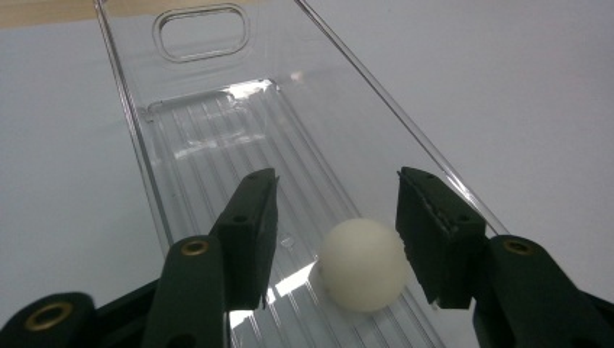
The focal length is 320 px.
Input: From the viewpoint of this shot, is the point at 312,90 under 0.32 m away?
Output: Yes.
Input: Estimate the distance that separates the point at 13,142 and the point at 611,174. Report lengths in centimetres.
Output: About 40.2 cm.
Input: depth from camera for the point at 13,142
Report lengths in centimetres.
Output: Somewhere near 18.3 cm.
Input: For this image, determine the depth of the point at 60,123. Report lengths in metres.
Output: 0.194 m, roughly.
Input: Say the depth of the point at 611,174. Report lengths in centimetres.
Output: About 23.2 cm.
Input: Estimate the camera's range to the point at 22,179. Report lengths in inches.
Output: Somewhere near 6.7 in.
